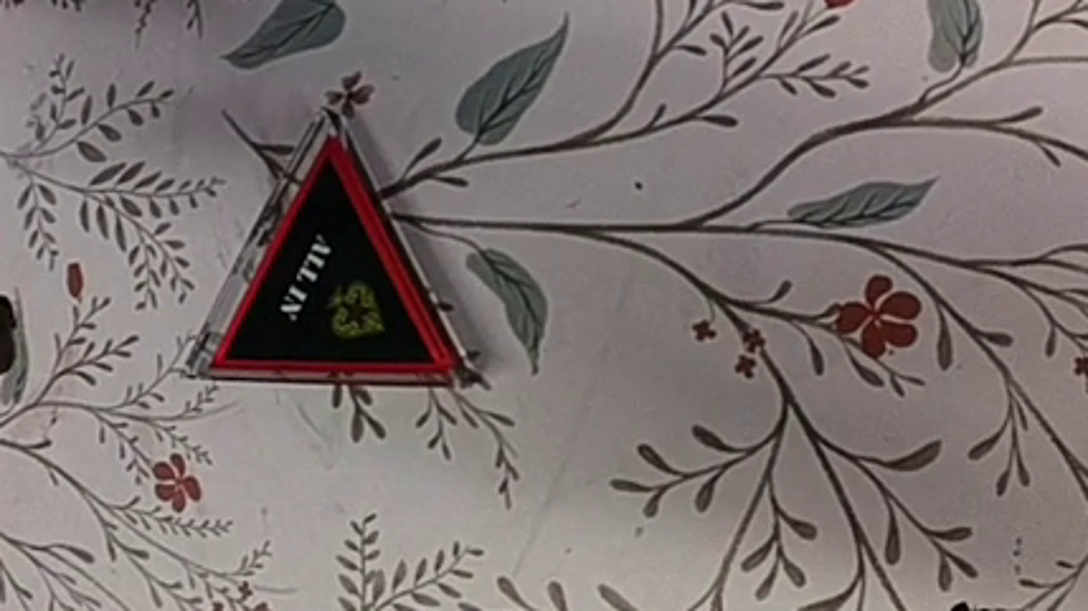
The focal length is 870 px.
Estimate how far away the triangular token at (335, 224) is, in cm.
19.2
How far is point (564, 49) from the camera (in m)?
0.18
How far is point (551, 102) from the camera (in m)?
0.18
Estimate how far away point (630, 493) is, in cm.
16.6
